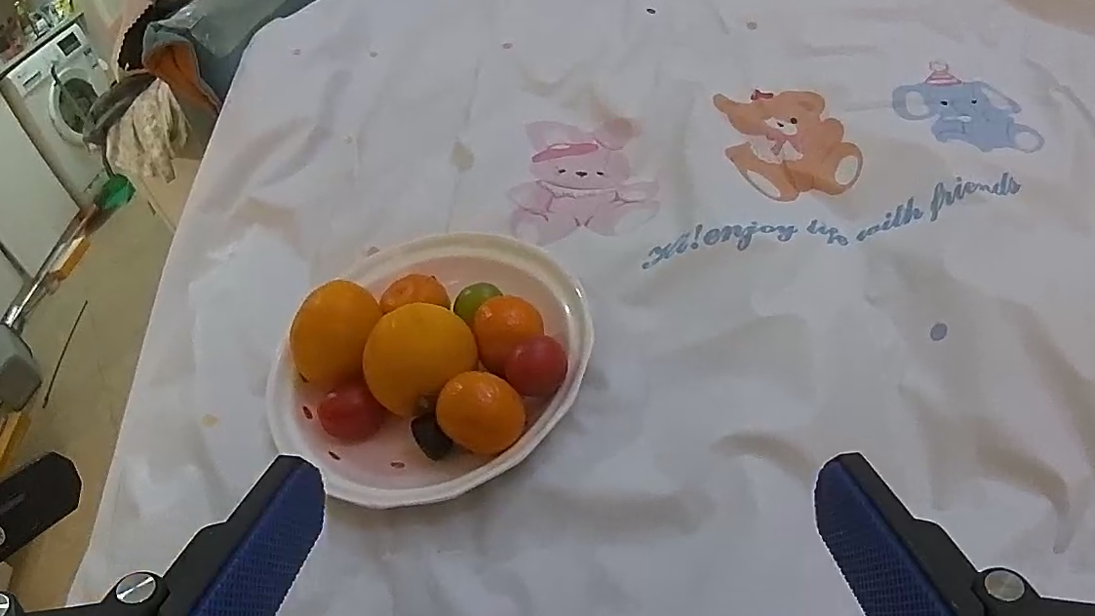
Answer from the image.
[request] Give your best guess for how wide the red tomato at (x=535, y=365) is. Give it in centimeters.
[reply] 3 cm.
[request] What distance is there between the red tomato at (x=535, y=365) and the white sheet at (x=639, y=571) (centimeters)?
[reply] 11 cm.
[request] For my depth test, please say which of the plate and the white sheet at (x=639, y=571) is the farther object.
[reply] The plate.
